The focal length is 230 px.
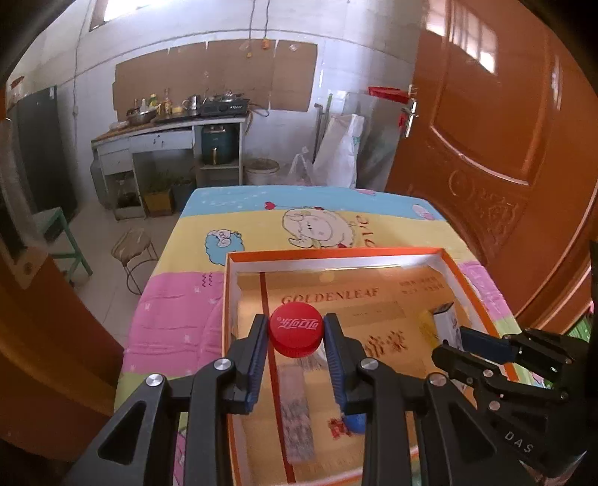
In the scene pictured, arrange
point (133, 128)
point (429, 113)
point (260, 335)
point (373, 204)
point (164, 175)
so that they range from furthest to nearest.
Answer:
point (164, 175)
point (133, 128)
point (429, 113)
point (373, 204)
point (260, 335)

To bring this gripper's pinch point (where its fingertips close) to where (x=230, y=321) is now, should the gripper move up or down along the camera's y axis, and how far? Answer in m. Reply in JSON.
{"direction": "down", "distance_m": 0.021}

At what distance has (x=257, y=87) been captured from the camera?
1.44m

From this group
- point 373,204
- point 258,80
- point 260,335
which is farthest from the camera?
point 258,80

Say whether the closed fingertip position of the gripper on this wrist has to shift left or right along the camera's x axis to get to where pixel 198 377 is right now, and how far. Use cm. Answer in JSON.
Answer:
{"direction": "left", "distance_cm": 3.5}

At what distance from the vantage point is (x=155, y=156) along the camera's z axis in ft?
4.72

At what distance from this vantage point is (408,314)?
0.23 m

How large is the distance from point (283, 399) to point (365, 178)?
1.60 meters

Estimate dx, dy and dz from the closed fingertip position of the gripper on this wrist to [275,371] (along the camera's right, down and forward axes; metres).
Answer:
(-0.018, 0.058, 0.048)

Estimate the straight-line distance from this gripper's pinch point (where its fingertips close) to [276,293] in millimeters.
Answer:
114

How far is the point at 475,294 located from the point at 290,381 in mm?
252

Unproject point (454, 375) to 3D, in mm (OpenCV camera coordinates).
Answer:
(102, 75, 109)

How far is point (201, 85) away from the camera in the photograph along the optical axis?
52.27 inches

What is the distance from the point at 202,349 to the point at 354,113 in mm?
2089

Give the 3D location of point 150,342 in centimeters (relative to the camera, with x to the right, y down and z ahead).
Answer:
(-14.2, 7.8, 17.9)

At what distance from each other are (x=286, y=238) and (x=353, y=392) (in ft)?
0.86

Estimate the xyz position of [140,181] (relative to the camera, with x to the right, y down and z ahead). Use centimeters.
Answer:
(-120.3, -61.1, 138.5)

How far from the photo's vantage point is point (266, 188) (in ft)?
1.41

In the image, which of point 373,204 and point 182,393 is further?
point 373,204

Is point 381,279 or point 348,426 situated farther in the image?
point 381,279

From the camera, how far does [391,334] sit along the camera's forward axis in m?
0.21

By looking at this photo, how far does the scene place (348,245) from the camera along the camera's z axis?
1.049 ft

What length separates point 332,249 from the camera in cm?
25.9

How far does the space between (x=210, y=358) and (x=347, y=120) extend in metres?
1.44

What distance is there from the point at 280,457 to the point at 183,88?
2.16 m

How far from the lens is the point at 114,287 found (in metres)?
1.06

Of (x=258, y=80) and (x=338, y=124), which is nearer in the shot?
(x=338, y=124)
